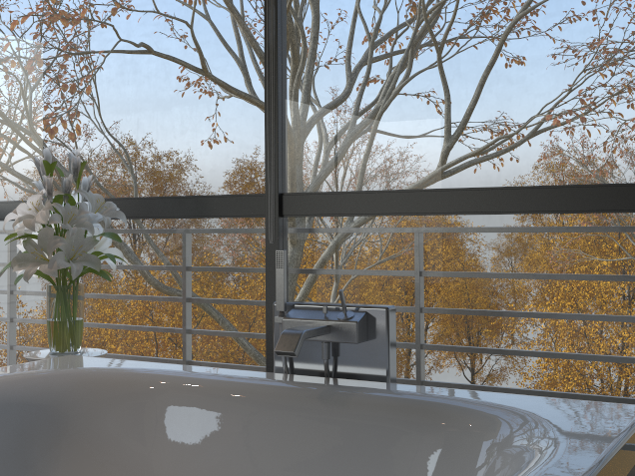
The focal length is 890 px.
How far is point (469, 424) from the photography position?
2217mm

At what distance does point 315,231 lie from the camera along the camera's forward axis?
263 inches

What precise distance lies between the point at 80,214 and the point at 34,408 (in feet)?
2.63

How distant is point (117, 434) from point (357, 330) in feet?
2.65

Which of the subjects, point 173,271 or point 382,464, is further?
point 173,271

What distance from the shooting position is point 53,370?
111 inches

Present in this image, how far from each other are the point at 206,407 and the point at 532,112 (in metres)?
2.72

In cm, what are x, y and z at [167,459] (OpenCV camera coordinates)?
(-44, 65, 264)

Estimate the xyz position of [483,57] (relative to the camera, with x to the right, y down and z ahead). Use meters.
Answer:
(0.90, -0.97, 4.74)

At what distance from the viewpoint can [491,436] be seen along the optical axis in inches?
84.3

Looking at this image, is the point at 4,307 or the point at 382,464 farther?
the point at 4,307

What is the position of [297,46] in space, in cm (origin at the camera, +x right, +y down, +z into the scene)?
(-37, -348, 1590)

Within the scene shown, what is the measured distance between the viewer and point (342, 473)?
2365 millimetres

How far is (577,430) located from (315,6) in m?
14.8

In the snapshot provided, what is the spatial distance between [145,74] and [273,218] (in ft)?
9.39

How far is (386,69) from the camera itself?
4960 mm

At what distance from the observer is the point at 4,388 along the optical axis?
2.68m

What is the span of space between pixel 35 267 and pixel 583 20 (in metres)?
3.08

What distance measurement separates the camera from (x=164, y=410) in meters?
2.70

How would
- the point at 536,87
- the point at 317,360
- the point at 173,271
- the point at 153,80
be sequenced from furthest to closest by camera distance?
1. the point at 173,271
2. the point at 153,80
3. the point at 536,87
4. the point at 317,360

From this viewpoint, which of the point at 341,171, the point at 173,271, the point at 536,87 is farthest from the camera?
the point at 173,271

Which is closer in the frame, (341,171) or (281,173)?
(281,173)

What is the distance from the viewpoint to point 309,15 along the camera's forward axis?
210 inches
